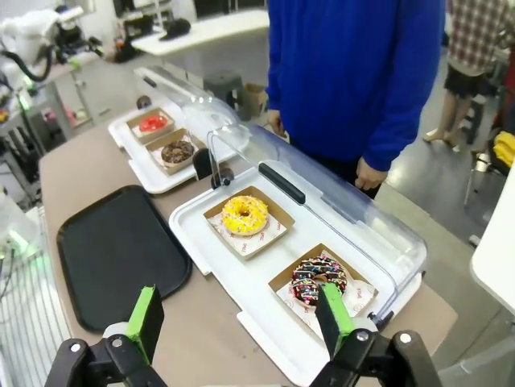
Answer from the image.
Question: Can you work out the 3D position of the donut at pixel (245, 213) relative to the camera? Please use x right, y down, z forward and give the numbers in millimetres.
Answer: (-25, 28, 593)

